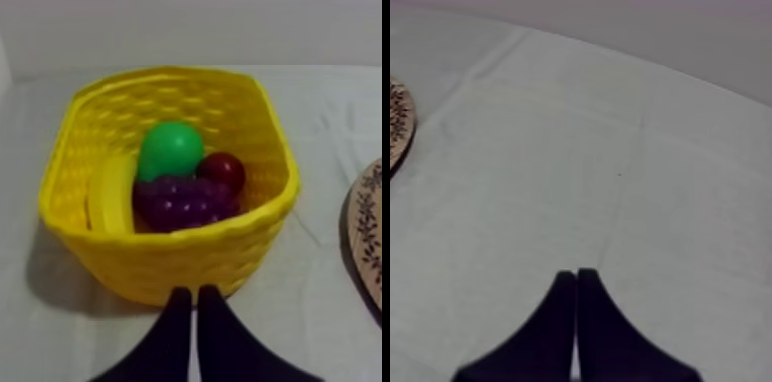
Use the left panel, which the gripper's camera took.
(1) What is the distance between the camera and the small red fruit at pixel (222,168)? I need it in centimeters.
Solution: Roughly 36.9 centimeters.
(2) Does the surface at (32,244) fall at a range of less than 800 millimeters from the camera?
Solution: Yes.
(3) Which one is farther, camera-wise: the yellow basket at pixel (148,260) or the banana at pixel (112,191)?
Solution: The banana.
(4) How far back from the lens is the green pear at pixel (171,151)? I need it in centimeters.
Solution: Roughly 37.0 centimeters.
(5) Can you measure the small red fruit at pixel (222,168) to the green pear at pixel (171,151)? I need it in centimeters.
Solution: Roughly 5.2 centimeters.
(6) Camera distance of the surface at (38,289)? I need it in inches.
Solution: Roughly 12.9 inches.
